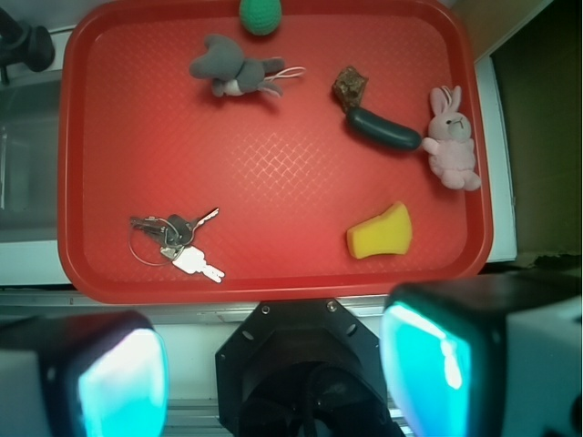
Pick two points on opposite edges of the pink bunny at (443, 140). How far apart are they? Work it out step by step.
Real size ≈ 4.7 cm
Edges: (421, 145), (471, 135)
Size in pixels = √((471 − 421)² + (145 − 135)²) = 51 px
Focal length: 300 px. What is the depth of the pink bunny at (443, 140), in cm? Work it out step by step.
Depth = focal length × real size / size in pixels = 300 × 4.7 / 51 = 27.6 cm
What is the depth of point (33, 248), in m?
0.283
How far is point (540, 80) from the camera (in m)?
0.258
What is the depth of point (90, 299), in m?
0.282
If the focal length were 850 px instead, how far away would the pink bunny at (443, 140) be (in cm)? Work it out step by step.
Depth = focal length × real size / size in pixels = 850 × 4.7 / 51 = 78.3 cm
